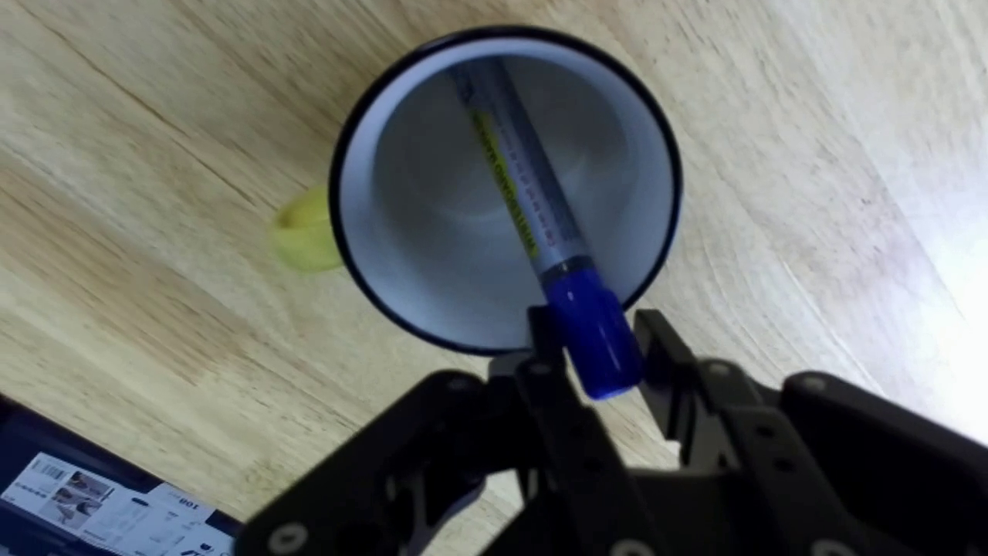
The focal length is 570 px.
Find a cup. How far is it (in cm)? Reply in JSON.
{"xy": [434, 257], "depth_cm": 20.3}
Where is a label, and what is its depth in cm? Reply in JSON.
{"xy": [132, 522], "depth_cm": 65.1}
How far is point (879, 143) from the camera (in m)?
0.240
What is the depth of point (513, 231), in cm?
24.0
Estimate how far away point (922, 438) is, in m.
0.102
